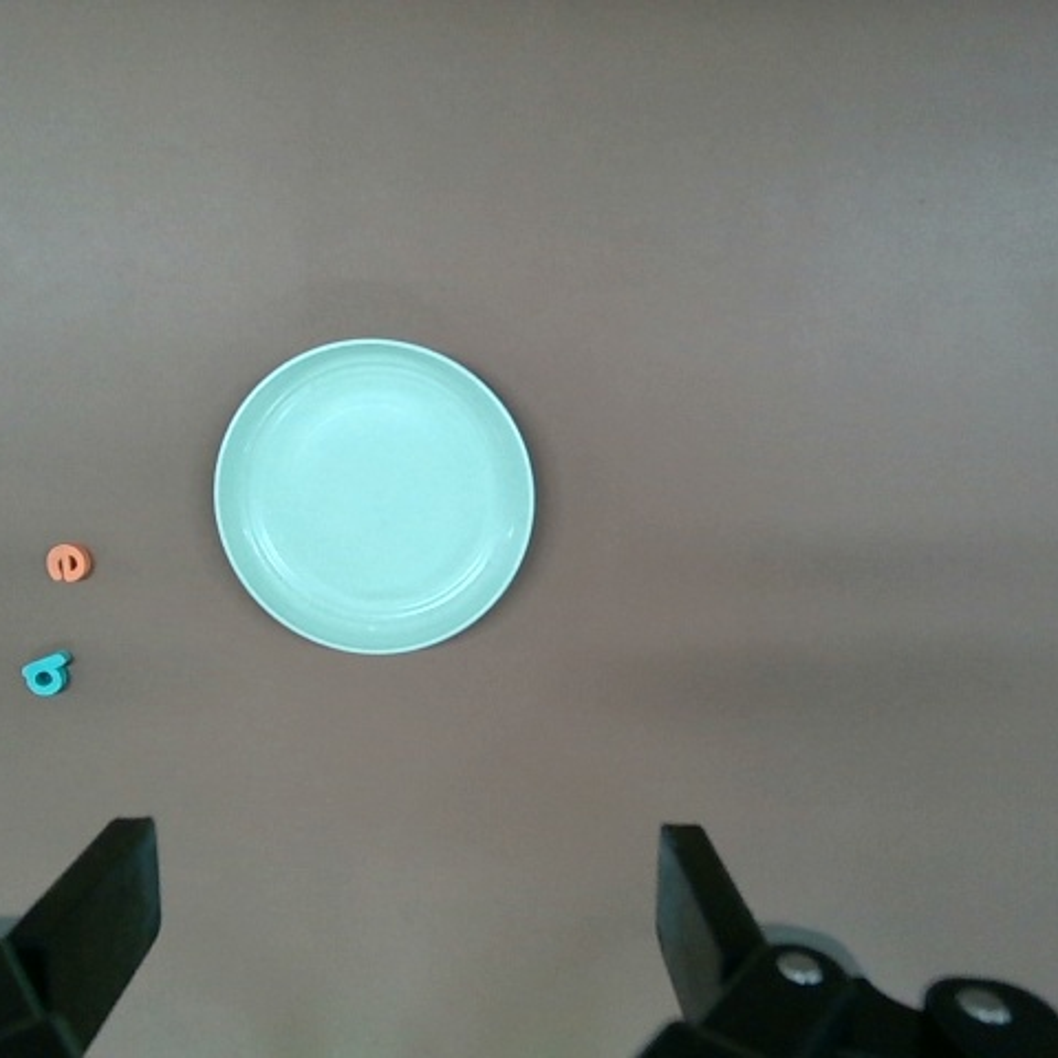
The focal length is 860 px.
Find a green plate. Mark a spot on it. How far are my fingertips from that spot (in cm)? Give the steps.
Where the fingertips would meet: at (416, 843), depth ≈ 16.4 cm
Green plate: at (375, 497), depth ≈ 54.9 cm
Forward = object depth - fingertip depth = 54.9 - 16.4 = 38.5 cm
Right of the fingertips ≈ -5.1 cm
Down from the fingertips ≈ -8.3 cm
Straight-line distance = √(forward² + right² + down²) = √(38.5² + (-5.1)² + (-8.3)²) = 39.7 cm
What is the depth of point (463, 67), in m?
0.504
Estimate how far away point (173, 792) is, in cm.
59.6
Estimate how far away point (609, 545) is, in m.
0.557
